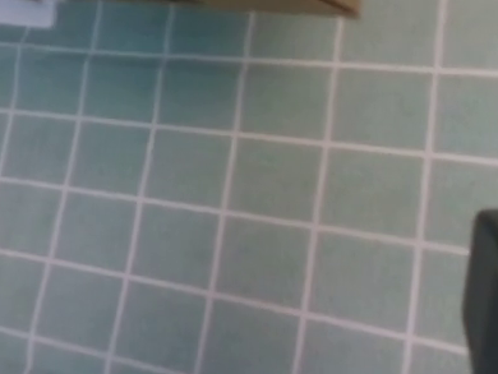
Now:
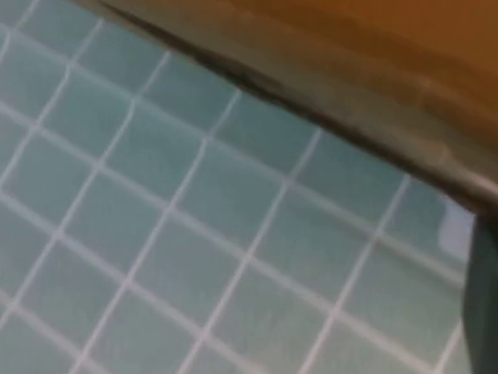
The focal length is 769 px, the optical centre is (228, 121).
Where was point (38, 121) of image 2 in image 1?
out of view
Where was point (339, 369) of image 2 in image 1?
[87, 140]
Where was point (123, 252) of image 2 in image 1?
out of view
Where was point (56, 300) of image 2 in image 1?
out of view
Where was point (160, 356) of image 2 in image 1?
out of view
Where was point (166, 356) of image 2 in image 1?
out of view
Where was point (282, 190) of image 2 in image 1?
[16, 33]
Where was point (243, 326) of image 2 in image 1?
[13, 143]
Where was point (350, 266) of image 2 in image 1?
[76, 64]
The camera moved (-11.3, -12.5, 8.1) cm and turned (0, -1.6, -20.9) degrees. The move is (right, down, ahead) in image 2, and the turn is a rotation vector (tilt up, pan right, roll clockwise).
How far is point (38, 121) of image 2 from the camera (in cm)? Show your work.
In image 1: out of view, so can't triangulate
Depth ≈ 43.4 cm
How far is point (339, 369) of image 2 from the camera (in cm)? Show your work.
In image 1: (87, 140)
Lens distortion: small
With the camera's turn undone = (87, 140) rotated by (0, 1.6, 20.9) degrees = (111, 92)
Shift in y = 92 − 369 = -277 px
Pixels from centre = 92 − 121 = -29 px
Depth = (focal length × move down − pixels from centre × move ahead) ÷ shift = (769 × (-12.5) − (-29) × 8.1) ÷ (-277) = (-9612.5 − (-234.9)) ÷ (-277) = -9377.6 ÷ (-277) = 33.9 cm
